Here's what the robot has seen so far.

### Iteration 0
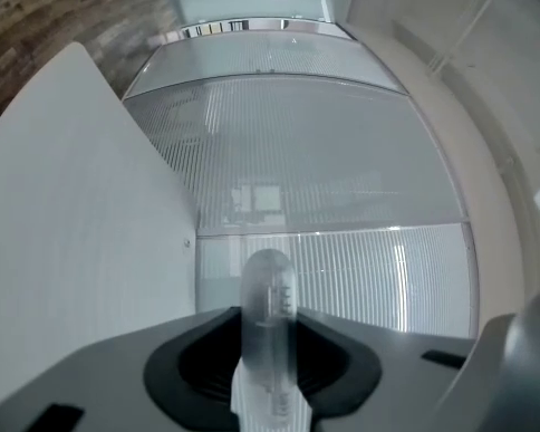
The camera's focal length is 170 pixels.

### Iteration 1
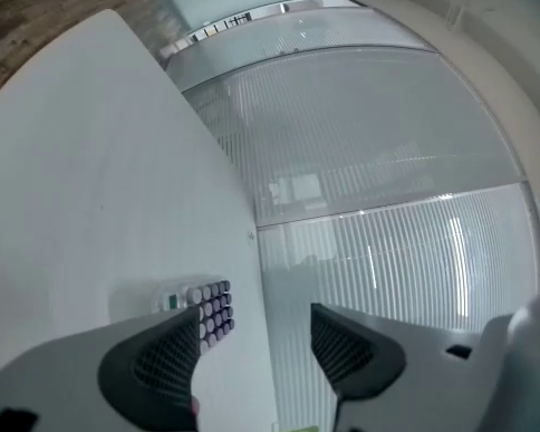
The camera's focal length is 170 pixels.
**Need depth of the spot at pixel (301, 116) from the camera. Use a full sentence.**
The distance from the camera to the spot at pixel (301, 116) is 67.5cm.

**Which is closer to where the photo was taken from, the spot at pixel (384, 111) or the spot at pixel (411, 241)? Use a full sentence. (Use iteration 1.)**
Weighing the spot at pixel (384, 111) against the spot at pixel (411, 241) for camera distance, the nearer is the spot at pixel (411, 241).

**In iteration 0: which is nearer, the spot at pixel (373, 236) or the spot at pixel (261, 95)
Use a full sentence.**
Between the spot at pixel (373, 236) and the spot at pixel (261, 95), the lens is nearest to the spot at pixel (373, 236).

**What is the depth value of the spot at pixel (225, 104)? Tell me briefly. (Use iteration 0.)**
The depth at the spot at pixel (225, 104) is 80.5cm.

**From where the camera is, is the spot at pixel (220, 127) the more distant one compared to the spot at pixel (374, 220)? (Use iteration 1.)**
yes

